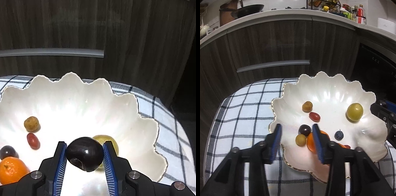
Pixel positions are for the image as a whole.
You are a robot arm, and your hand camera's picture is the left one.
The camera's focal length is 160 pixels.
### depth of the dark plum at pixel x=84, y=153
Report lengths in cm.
Somewhere near 10.5 centimetres.

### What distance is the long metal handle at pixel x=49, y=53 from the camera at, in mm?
That's 695 millimetres.

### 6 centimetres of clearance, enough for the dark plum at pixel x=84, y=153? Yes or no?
Yes.

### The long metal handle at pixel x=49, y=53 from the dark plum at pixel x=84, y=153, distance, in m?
Roughly 0.673 metres.

